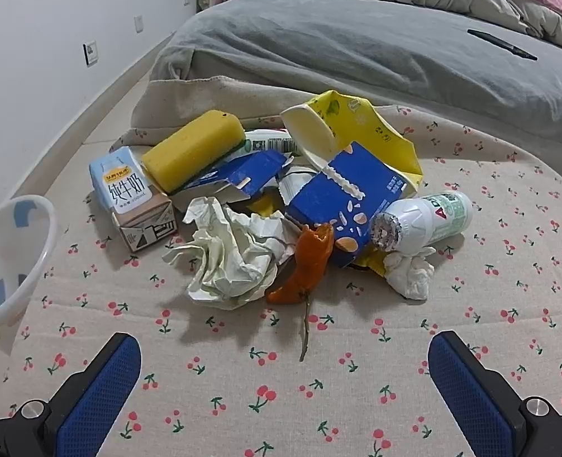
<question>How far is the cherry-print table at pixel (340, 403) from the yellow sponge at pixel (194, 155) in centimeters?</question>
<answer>21.7</answer>
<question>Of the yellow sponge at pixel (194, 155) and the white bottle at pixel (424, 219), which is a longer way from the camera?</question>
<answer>yellow sponge</answer>
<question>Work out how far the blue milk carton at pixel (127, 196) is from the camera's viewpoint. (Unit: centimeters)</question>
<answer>27.1</answer>
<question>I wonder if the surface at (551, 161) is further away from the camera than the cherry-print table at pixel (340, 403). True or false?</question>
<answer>True</answer>
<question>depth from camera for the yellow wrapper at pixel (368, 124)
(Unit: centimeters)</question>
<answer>28.2</answer>
